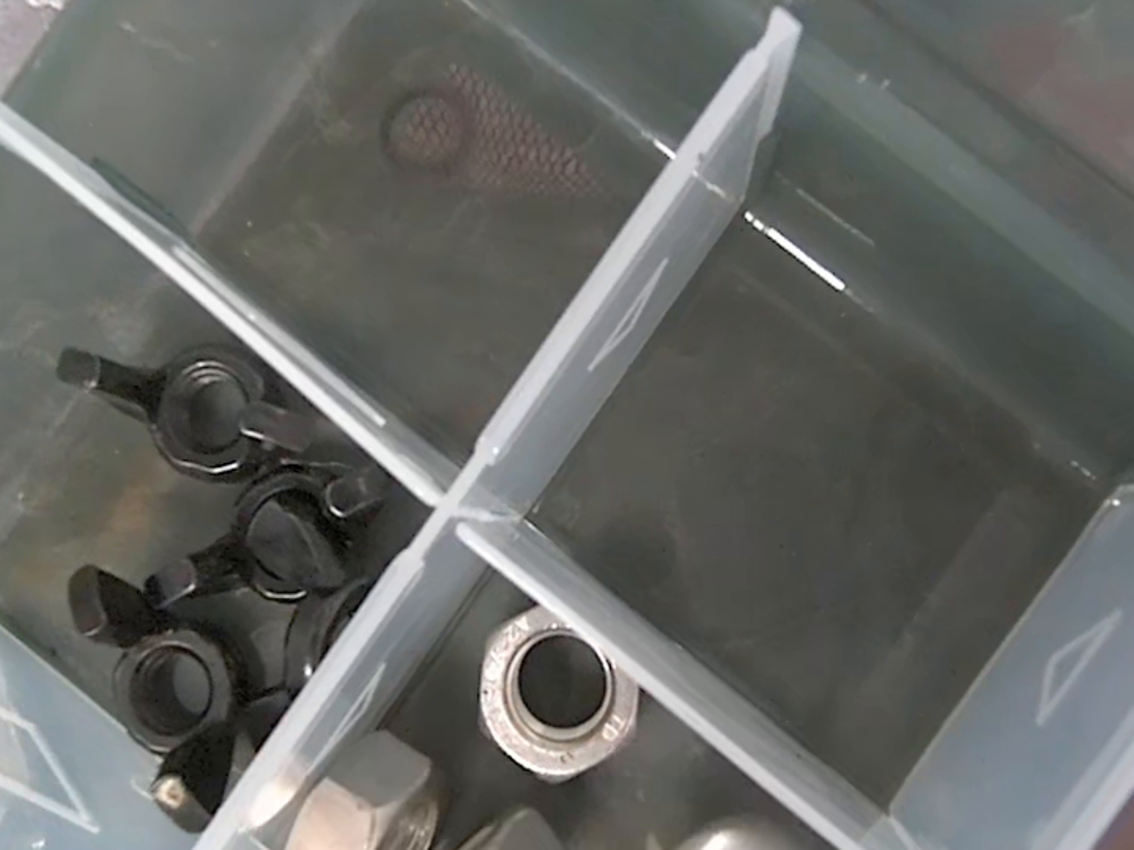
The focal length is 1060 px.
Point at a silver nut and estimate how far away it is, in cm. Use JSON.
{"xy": [556, 696], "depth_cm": 16.9}
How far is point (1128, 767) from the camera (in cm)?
11.0
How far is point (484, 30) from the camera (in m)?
0.174
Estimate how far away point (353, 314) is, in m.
0.175
